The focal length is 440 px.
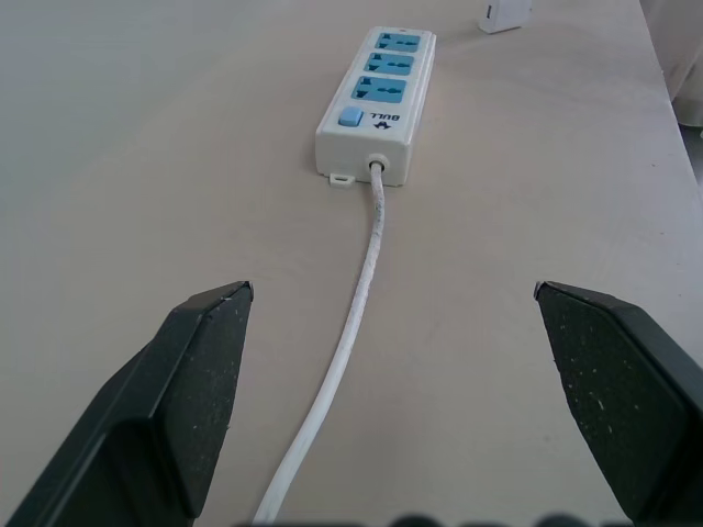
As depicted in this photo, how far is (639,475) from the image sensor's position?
2.63 inches

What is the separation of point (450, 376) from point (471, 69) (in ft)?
0.978

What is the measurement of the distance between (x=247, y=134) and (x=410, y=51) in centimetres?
13.3

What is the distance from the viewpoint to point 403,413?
0.167 meters

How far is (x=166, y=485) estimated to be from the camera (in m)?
0.065

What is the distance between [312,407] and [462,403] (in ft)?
0.193

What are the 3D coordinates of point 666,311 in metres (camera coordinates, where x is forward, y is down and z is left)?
(0.207, 0.022, -0.152)

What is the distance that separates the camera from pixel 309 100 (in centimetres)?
33.9

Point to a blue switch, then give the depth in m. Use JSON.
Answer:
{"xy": [350, 118], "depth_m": 0.248}

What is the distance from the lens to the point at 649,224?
0.817 feet

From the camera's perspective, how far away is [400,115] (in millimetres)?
255

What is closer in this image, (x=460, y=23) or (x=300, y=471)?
(x=300, y=471)

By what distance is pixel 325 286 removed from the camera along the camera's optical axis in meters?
0.213

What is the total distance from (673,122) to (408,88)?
8.30 inches

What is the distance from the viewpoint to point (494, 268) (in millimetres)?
223

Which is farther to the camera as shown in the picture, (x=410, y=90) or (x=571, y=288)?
(x=410, y=90)

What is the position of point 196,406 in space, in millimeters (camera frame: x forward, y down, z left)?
(68, 22, 24)

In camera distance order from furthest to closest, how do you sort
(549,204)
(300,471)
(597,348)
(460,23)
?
(460,23) > (549,204) > (300,471) > (597,348)
